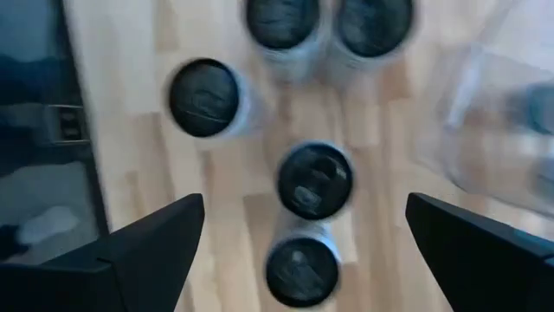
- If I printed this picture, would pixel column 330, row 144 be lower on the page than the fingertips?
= no
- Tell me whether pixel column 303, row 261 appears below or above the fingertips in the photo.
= below
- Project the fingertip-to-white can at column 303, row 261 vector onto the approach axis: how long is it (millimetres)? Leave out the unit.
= 63
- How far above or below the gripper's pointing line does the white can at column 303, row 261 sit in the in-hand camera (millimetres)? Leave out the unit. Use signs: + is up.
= -83
